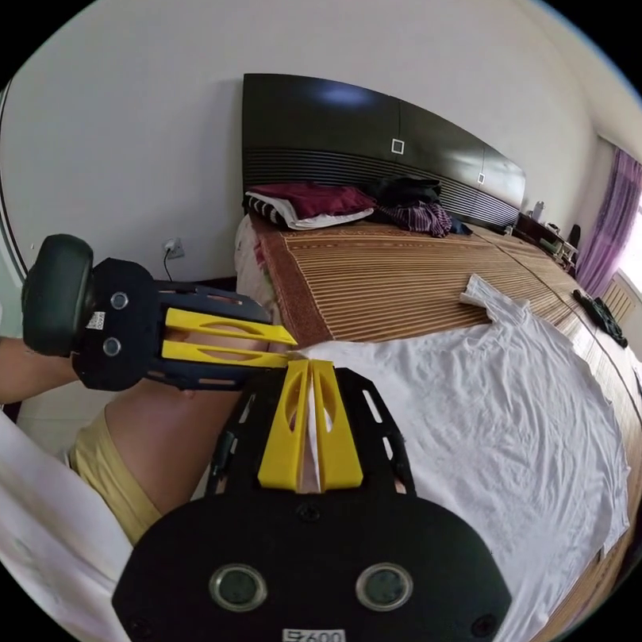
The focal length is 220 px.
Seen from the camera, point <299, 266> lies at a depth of 58.1cm.
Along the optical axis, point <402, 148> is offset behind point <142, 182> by 21.6cm.
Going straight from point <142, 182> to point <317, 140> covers 105.2cm.
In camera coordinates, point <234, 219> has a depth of 127.8cm.
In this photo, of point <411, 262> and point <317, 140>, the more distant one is point <317, 140>.
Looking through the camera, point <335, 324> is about 43.4cm away.
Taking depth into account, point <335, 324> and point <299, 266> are 22.8cm apart.
